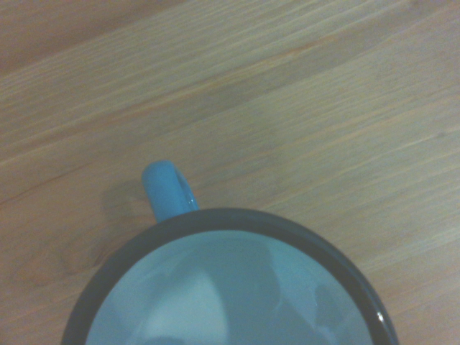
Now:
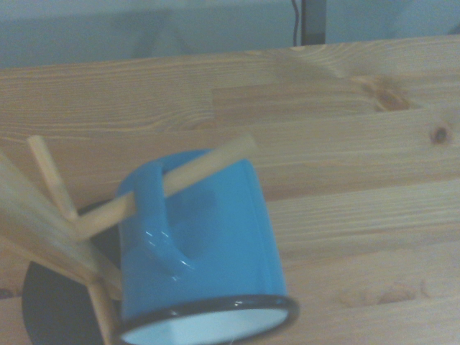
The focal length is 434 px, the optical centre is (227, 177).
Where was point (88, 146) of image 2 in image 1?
out of view
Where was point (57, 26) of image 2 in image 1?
out of view
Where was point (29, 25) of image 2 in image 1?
out of view
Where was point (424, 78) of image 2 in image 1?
out of view
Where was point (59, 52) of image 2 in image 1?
out of view
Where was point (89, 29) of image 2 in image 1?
out of view
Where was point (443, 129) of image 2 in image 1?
out of view
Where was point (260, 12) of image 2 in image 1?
out of view
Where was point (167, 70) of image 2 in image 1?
out of view
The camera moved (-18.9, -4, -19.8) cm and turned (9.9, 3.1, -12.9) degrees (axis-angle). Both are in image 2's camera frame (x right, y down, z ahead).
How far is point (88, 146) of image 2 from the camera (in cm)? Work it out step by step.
Match in image 1: out of view, so can't triangulate
Depth by eye ≈ 42.2 cm
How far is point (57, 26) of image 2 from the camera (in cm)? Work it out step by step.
Match in image 1: out of view, so can't triangulate
Depth by eye ≈ 79.4 cm
